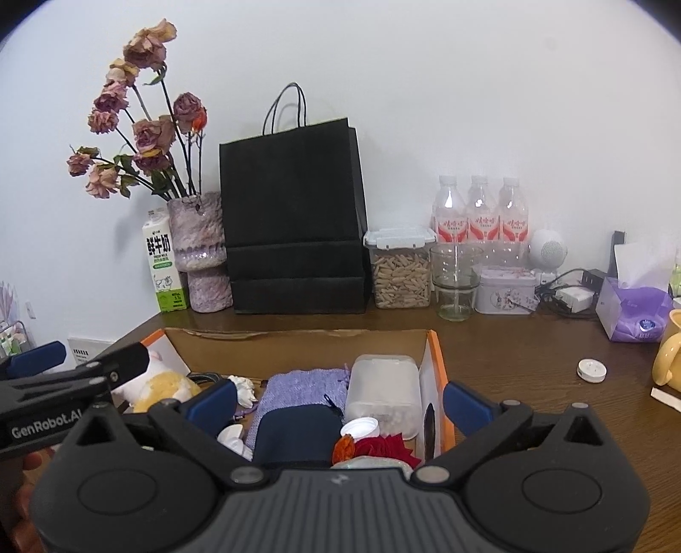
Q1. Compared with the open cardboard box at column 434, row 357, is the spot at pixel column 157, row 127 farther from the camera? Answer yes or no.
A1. Yes

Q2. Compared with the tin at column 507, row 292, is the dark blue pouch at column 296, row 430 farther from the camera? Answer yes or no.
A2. No

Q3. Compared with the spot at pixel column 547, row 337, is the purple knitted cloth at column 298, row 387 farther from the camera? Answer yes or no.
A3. No

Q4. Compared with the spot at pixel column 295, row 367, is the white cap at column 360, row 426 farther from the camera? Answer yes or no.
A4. No

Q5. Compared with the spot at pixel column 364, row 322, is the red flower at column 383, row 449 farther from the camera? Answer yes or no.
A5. No

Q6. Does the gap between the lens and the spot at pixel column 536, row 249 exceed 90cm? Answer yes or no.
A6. No

